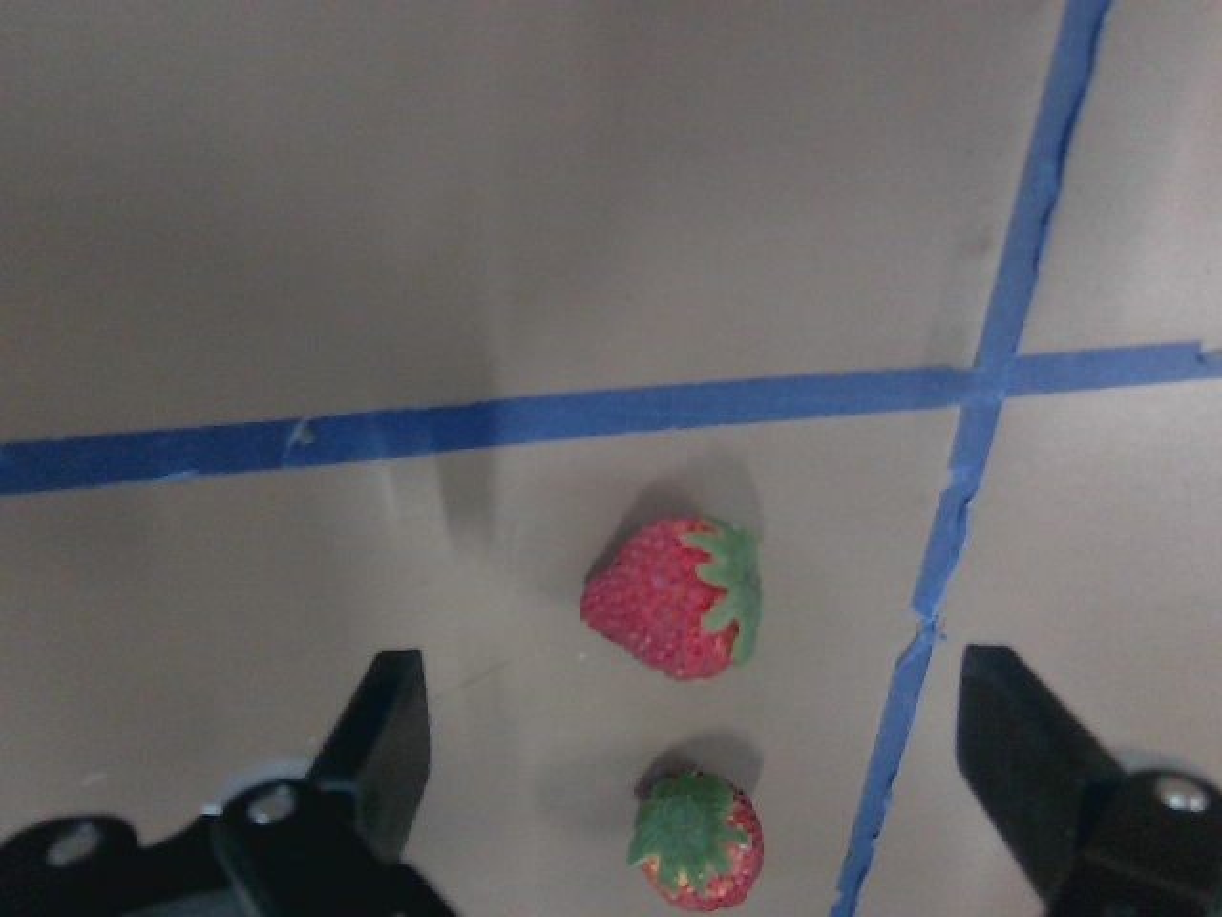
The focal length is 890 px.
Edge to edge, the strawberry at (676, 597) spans four centimetres.
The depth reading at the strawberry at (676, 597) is sixteen centimetres.
